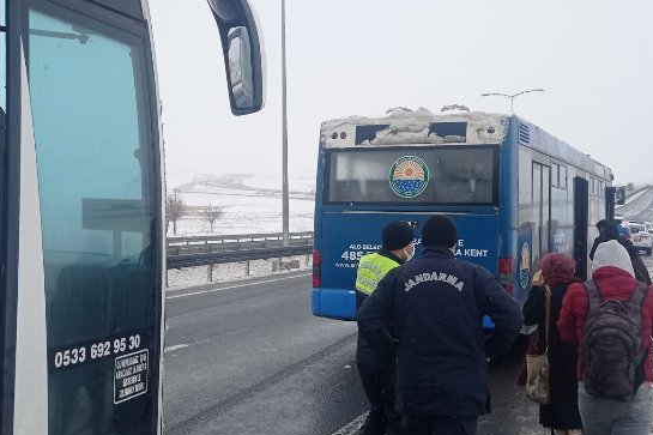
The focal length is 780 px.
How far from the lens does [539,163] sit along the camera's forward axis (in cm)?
1120

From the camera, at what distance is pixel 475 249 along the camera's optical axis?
31.3ft

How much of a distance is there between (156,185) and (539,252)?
353 inches

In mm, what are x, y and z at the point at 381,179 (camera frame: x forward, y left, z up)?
(10275, -726, 503)

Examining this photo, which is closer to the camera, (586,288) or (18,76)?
(18,76)

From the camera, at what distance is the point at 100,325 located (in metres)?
2.79

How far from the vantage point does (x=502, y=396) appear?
340 inches

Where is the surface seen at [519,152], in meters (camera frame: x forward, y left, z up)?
(9.88, -2.44, 0.82)

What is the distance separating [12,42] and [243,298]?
49.3 ft

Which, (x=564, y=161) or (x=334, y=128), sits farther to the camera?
(x=564, y=161)

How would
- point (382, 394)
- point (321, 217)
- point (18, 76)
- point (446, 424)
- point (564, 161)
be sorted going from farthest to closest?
point (564, 161) → point (321, 217) → point (382, 394) → point (446, 424) → point (18, 76)

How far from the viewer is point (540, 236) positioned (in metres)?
11.3

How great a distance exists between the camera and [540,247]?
37.1ft

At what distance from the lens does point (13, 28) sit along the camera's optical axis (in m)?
2.48

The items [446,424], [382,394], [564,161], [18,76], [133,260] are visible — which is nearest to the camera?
[18,76]

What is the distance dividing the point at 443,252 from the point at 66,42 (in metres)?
2.58

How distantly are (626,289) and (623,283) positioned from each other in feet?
0.12

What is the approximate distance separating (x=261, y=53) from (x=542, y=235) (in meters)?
8.68

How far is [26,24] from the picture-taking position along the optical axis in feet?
8.37

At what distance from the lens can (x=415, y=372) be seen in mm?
4471

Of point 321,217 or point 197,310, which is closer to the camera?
point 321,217

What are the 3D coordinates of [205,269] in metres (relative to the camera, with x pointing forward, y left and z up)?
(23.26, 3.61, -1.54)

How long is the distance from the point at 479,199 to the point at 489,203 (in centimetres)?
13
